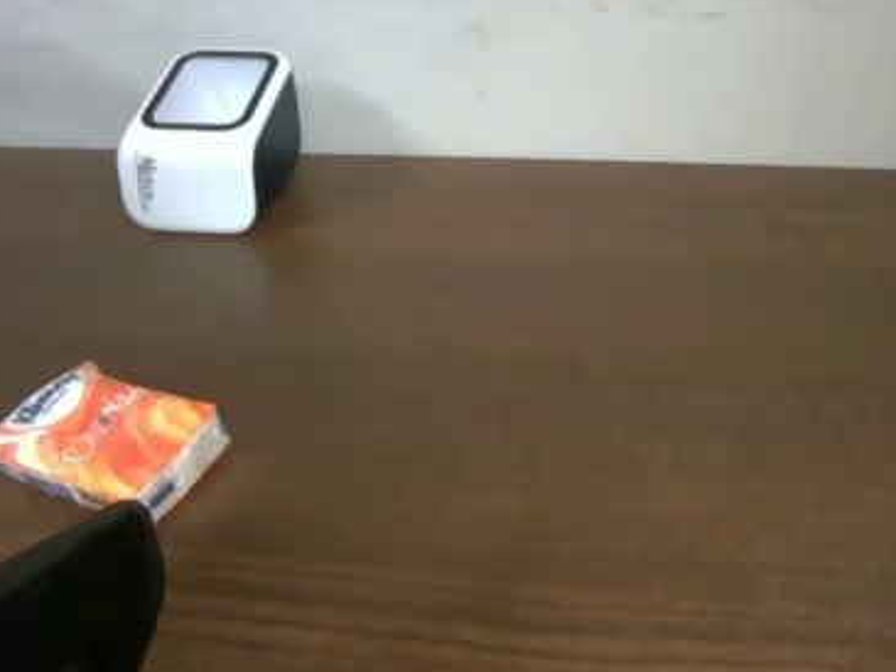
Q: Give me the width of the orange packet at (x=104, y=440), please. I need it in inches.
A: About 1.9 in, judging by the image.
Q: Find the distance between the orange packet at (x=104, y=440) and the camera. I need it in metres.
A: I'd say 0.310 m.
